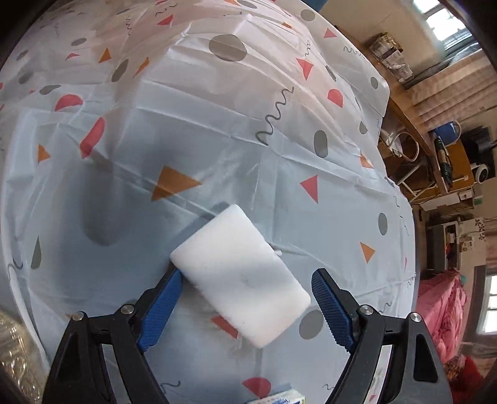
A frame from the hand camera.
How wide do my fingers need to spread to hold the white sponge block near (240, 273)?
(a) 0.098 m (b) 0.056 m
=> (b) 0.056 m
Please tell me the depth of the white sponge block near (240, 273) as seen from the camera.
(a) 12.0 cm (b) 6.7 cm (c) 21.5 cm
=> (a) 12.0 cm
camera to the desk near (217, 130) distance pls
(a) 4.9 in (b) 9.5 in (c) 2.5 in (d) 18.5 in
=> (a) 4.9 in
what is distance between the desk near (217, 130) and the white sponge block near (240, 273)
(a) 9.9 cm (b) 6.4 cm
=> (a) 9.9 cm
